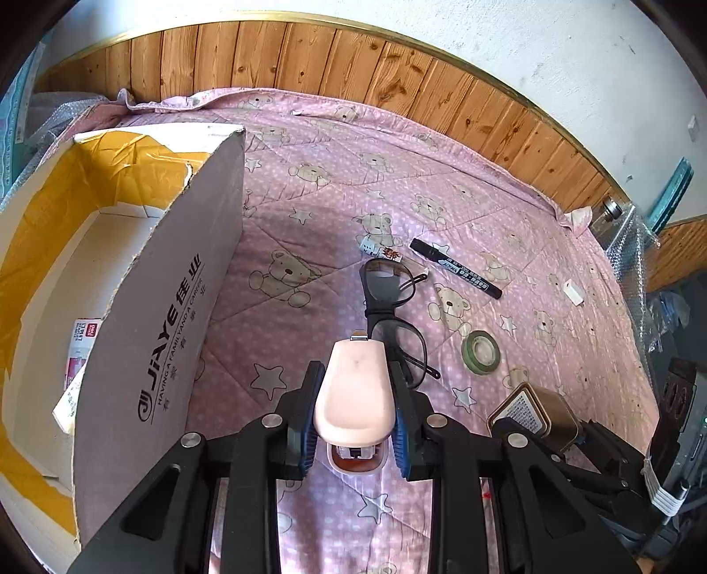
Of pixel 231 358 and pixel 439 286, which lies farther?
pixel 439 286

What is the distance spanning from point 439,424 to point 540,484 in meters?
0.04

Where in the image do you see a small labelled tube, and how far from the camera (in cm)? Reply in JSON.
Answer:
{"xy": [379, 250], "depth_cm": 28.9}

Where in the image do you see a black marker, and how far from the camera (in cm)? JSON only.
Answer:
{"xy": [454, 268], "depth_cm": 30.7}

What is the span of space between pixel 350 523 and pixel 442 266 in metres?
0.28

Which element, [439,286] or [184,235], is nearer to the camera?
[184,235]

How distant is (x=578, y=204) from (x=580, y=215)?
0.05m

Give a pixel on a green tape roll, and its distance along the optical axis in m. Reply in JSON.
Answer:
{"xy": [481, 352], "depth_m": 0.258}

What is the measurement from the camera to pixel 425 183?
417 mm

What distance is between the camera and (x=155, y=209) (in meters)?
0.23

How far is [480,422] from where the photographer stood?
219 mm

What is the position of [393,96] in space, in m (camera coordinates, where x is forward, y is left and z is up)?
(0.409, -0.077, 0.388)

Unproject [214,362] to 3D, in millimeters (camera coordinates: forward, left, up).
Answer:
(188, 108, -49)

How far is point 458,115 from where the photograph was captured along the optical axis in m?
0.43

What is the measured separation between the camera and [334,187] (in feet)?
1.09

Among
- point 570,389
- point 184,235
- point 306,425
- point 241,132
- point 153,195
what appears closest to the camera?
point 306,425

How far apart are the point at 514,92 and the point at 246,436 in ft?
2.13

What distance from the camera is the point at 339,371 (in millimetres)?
103

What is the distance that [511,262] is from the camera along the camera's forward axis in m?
0.37

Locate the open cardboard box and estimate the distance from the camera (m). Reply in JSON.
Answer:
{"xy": [168, 318], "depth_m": 0.122}

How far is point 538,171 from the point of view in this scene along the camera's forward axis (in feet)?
1.64

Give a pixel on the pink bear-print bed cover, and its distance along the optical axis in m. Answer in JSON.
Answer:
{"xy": [309, 212], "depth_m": 0.299}
